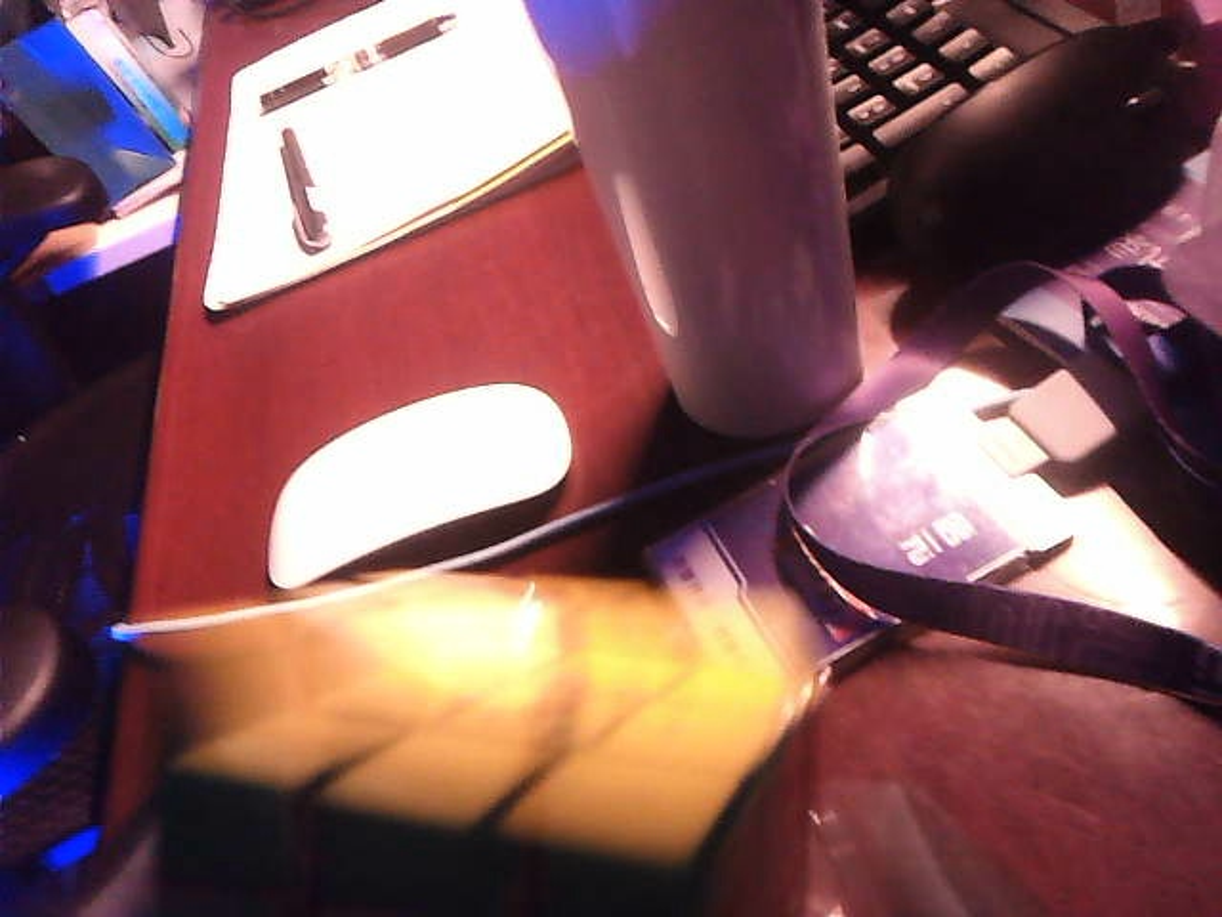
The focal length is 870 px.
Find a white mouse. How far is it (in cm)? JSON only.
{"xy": [422, 478], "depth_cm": 30.0}
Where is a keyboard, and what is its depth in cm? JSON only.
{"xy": [934, 77], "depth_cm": 31.5}
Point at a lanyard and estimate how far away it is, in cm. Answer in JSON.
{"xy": [915, 507], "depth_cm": 24.3}
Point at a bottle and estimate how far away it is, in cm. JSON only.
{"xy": [715, 211], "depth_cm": 21.5}
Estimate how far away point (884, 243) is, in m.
0.31
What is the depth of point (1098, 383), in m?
0.24
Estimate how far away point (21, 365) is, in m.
0.88
